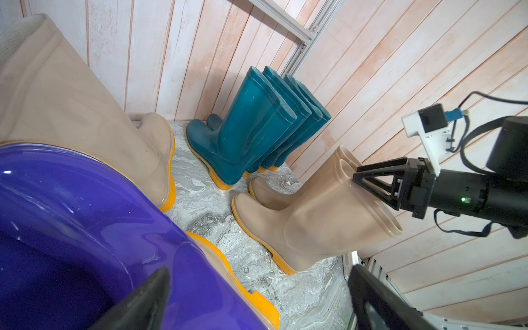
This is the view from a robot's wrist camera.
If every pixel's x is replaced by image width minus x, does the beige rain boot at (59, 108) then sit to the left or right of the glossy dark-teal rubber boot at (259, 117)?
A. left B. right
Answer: B
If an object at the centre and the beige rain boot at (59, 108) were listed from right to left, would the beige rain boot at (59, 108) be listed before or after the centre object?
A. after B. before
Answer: A
